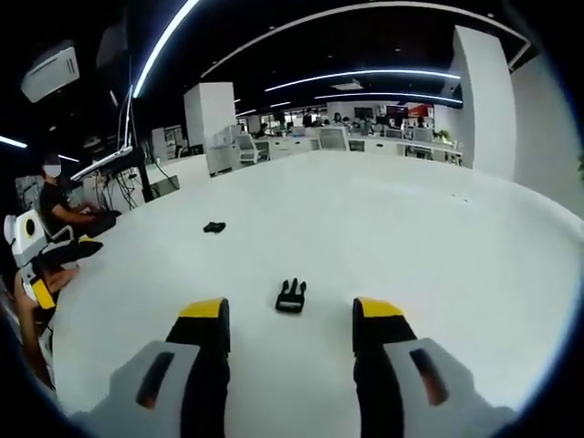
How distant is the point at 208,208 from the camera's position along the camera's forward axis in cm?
39.1

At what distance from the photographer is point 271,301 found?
0.159 meters

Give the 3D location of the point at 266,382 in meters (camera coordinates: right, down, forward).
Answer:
(-0.015, 0.104, 0.089)

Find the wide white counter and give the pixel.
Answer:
(474, 245)

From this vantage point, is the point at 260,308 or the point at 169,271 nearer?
the point at 260,308

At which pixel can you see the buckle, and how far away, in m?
[214,226], 0.286 m

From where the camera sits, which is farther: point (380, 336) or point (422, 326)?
point (422, 326)

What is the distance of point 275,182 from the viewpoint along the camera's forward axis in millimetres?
533

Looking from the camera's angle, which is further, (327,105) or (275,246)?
(327,105)

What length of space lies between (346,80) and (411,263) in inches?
216.62

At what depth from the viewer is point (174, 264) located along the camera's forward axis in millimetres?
211

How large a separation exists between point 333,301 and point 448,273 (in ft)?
0.465

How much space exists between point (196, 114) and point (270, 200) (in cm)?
496.4

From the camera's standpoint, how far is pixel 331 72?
375.4 cm

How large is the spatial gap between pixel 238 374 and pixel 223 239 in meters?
0.198

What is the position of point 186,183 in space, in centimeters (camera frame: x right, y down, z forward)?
(-114.1, -38.3, 186.2)

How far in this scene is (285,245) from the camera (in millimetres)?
244

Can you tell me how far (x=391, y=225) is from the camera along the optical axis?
0.272 m

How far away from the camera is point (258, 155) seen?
135.64 inches
